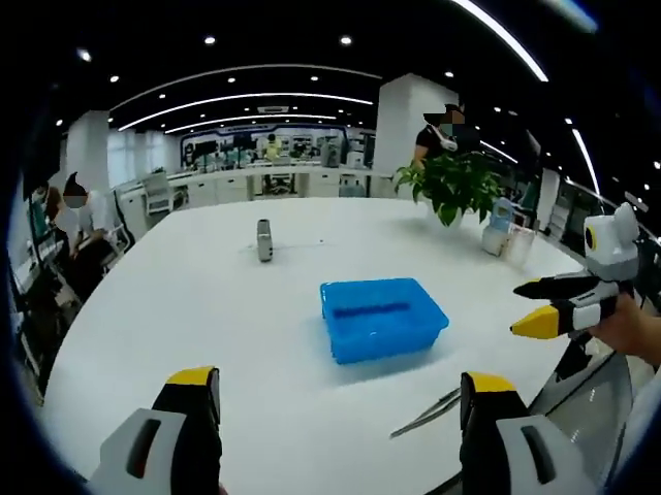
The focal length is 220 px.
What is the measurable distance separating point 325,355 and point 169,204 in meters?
2.78

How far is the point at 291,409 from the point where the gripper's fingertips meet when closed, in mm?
149

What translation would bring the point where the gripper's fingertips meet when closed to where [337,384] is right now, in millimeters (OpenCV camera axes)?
(-8, 89, 124)

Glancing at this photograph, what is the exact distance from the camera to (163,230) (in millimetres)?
630

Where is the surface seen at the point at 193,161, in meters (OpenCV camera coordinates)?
(-3.383, -2.382, 3.720)

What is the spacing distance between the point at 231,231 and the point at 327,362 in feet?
1.80

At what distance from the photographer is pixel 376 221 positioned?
0.81 metres

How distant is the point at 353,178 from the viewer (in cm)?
386.6

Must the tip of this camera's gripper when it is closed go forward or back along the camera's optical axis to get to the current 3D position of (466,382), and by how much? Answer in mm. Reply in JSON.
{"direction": "back", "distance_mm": 30}

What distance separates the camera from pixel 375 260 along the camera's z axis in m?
0.53

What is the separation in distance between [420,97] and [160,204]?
11.943ft

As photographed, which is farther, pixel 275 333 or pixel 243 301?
pixel 243 301

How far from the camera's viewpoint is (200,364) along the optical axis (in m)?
0.23

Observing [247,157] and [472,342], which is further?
[247,157]

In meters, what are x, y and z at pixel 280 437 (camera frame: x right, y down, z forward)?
(-0.064, 0.183, 0.169)

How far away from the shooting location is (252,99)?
3.75 m

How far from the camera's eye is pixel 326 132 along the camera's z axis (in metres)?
4.69

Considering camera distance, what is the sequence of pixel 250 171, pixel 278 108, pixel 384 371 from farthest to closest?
pixel 278 108
pixel 250 171
pixel 384 371

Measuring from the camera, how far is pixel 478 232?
846 mm

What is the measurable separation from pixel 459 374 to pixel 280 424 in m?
0.25

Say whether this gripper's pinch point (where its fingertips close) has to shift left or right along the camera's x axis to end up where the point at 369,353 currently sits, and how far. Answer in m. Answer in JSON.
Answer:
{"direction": "right", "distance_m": 0.034}

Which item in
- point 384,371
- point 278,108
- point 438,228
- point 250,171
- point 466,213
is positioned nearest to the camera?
point 384,371

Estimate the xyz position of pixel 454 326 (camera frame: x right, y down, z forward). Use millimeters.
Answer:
(204, 110, 338)

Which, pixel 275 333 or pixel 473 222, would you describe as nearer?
pixel 275 333

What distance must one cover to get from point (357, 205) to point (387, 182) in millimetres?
2395

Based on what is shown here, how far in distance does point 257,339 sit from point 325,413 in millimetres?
147

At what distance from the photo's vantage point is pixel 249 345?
0.28m
